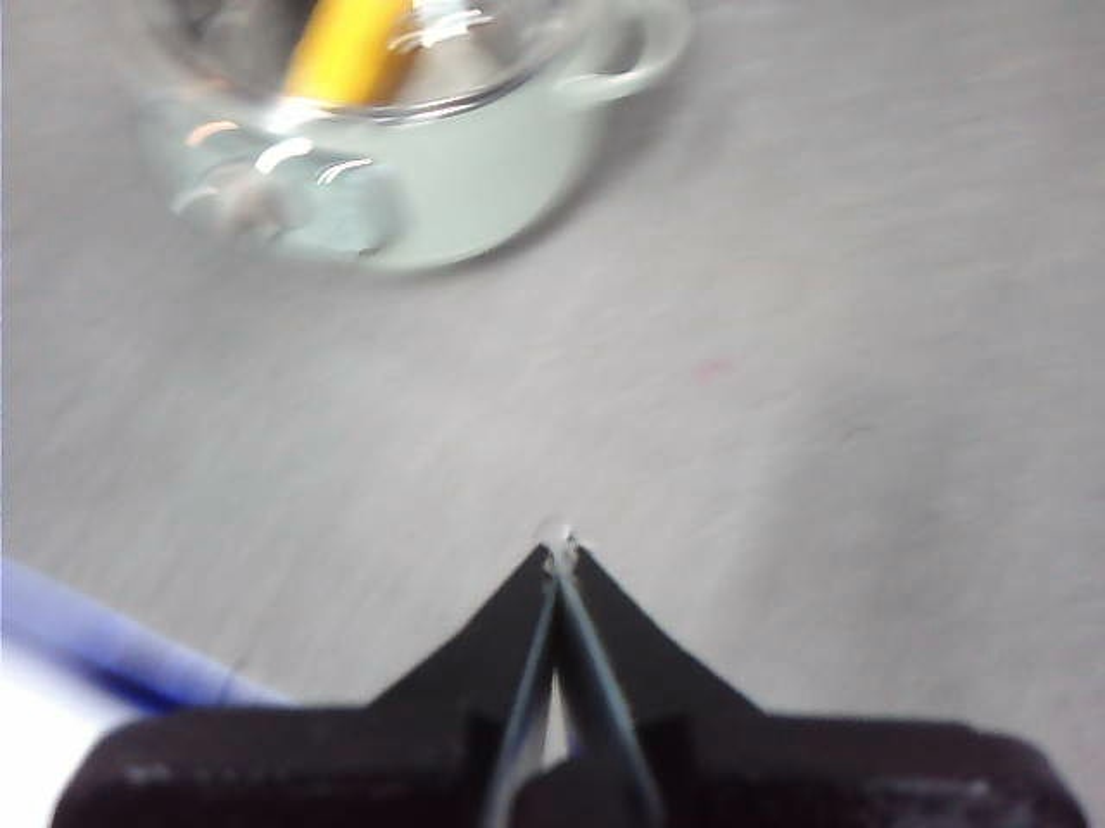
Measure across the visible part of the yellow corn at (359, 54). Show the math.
Physical size ≈ 7.2 cm
Edges: (294, 54), (413, 54)
Size in the image = 413 - 294 = 119 px
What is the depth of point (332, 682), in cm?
37.4
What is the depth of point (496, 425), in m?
0.427
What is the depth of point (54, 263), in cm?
43.8
